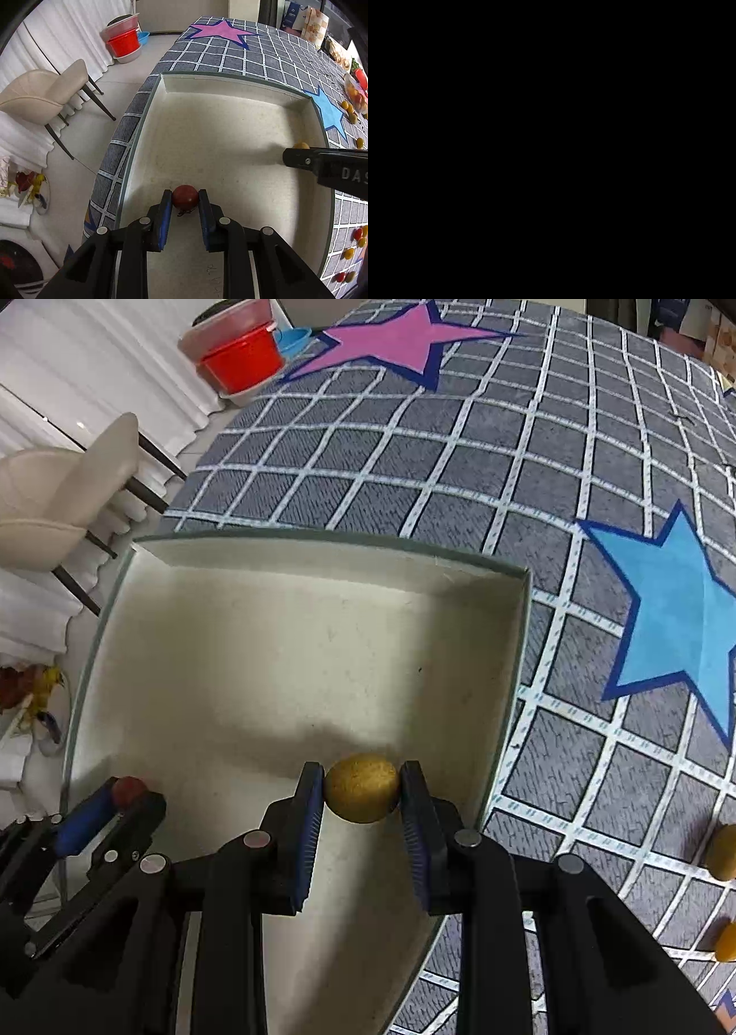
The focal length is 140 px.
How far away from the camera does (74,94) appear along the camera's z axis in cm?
52.7

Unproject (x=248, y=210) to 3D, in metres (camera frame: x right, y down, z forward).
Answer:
(0.060, 0.052, 0.120)

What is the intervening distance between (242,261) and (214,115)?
151 millimetres

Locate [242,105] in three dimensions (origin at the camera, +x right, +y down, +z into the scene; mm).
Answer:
(74, -65, 164)

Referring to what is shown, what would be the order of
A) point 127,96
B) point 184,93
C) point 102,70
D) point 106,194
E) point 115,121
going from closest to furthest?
1. point 106,194
2. point 184,93
3. point 115,121
4. point 127,96
5. point 102,70

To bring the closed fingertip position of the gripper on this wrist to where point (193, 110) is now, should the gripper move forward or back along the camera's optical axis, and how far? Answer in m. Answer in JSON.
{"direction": "forward", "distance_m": 0.037}

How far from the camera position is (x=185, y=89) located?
0.177 meters

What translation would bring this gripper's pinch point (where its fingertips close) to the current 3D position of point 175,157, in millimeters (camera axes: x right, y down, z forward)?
(-9, -34, 17)

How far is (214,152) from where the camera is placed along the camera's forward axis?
14.5cm

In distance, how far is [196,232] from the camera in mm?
118

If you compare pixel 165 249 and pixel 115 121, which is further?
pixel 115 121

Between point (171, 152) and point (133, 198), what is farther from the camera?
point (171, 152)

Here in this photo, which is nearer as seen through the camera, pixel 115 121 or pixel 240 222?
pixel 240 222

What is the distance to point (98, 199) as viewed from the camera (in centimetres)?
14.3

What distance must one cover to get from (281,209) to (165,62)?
0.923 feet

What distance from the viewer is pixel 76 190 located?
0.745 m

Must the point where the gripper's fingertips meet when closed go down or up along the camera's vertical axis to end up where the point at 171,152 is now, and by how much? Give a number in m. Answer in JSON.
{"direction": "up", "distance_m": 0.039}

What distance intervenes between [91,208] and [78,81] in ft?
2.423

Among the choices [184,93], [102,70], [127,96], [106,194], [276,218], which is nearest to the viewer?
[276,218]

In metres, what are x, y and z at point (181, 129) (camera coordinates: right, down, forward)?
(-0.005, -0.031, 0.160)

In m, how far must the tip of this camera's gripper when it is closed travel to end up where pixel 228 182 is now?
0.043

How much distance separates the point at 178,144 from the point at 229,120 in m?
0.067

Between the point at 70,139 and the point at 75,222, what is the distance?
672 millimetres

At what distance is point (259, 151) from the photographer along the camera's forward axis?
140mm

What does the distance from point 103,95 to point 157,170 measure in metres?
1.244

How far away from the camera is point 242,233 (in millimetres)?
63

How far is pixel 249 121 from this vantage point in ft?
0.508
